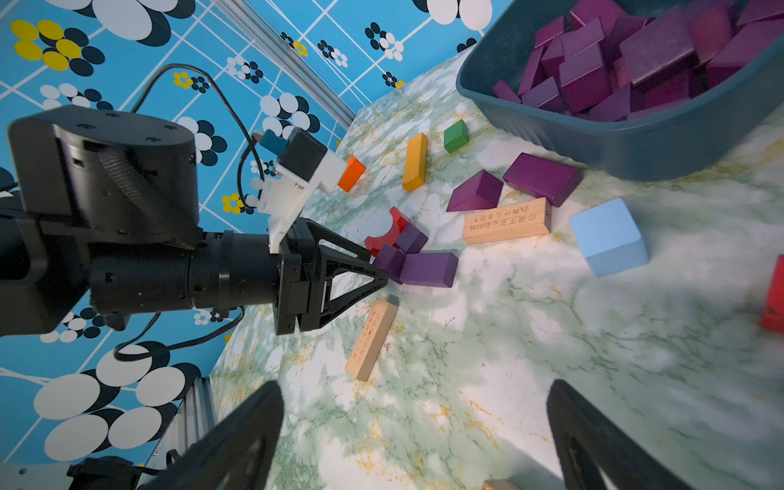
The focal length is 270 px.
What's the distance to the purple cube near column 548, row 179 from the camera position? Answer in inches. Leave out the unit.
=> 8.7
I'm wondering whether the purple cube near column 548, row 179 is less wide than 3 inches. Reply YES or NO.
=> YES
length the purple cube near column 548, row 179 please
Answer in inches. Leave out the unit.
=> 2.2
